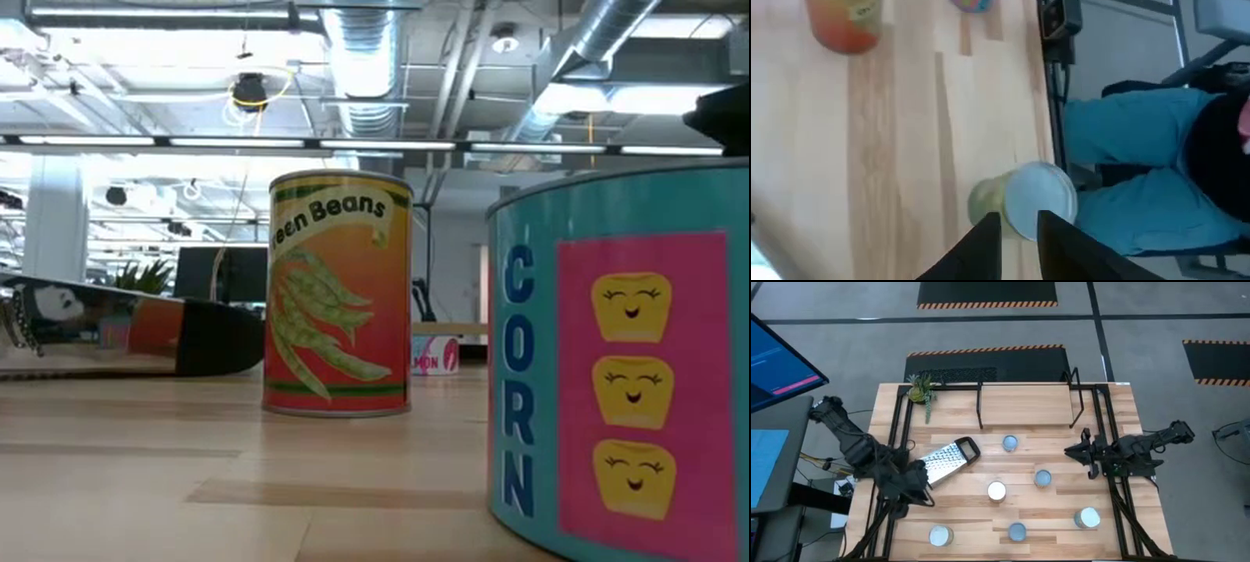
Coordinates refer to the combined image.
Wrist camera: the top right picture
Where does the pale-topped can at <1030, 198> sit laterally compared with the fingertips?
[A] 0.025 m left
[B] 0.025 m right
B
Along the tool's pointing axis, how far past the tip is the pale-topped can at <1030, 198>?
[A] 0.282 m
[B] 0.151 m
B
